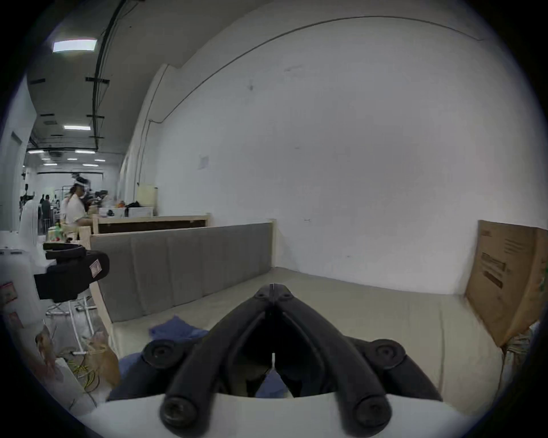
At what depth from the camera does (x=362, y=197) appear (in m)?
0.916

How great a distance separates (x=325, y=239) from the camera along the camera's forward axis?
1065mm

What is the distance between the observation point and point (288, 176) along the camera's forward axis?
1.204 m

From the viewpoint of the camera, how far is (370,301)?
69.9cm

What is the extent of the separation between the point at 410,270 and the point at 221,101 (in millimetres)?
2580

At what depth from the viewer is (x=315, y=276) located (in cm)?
107.8

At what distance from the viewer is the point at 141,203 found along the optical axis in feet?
8.938

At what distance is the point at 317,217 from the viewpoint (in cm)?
109.0

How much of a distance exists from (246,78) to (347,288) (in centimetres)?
232.3

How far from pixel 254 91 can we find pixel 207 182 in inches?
46.24

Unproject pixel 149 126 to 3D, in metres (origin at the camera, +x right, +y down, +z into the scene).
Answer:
(-3.350, -2.496, 3.041)

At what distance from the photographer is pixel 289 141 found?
118.3 centimetres

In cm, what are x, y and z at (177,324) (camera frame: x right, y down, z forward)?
(-36.6, 39.9, 45.8)

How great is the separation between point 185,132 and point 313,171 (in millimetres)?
2373

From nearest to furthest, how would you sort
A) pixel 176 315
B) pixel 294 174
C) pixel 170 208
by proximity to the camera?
pixel 176 315 < pixel 294 174 < pixel 170 208

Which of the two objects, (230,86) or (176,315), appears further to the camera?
(230,86)

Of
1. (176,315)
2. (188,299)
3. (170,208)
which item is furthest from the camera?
(170,208)

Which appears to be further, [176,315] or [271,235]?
[271,235]

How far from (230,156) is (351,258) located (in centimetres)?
144.2

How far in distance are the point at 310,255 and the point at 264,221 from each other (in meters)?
0.478

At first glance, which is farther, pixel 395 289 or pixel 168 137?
pixel 168 137

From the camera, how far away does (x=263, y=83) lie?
1306 mm

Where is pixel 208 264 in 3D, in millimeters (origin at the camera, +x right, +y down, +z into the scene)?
(-331, 229, 757)
